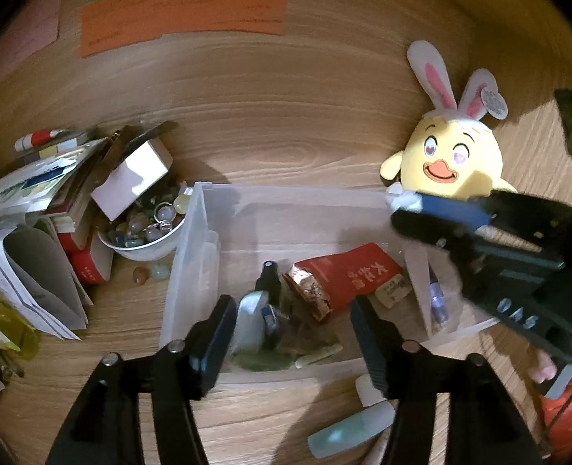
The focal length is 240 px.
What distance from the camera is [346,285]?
0.685ft

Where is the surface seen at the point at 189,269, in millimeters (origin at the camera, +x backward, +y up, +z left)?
(-156, -25, 67)

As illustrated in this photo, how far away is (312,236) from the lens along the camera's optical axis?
0.876 feet

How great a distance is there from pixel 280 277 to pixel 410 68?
0.32 meters

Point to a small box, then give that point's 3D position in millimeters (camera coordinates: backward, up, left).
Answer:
(130, 181), at (-167, 43, 130)

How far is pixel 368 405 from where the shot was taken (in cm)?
14.2

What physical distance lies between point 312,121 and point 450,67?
0.25 meters

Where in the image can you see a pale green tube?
(353, 427)

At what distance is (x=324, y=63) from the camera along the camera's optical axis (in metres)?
0.22

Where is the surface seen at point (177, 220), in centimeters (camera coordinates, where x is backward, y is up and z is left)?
(-20.2, 1.1, 9.8)

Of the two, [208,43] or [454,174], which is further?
[454,174]

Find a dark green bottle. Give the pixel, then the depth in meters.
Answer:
(269, 287), 0.186 meters

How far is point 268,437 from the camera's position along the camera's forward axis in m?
0.13

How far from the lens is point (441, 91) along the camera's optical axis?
0.764ft

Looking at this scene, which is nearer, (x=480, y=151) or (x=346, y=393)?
(x=346, y=393)

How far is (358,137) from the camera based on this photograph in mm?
305

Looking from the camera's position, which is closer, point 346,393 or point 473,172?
point 346,393

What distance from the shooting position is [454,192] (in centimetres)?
23.5

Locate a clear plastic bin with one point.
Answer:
(201,240)

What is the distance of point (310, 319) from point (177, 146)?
0.22 metres

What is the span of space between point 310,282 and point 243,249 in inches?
3.53

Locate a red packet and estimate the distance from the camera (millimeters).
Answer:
[349, 275], 223 millimeters
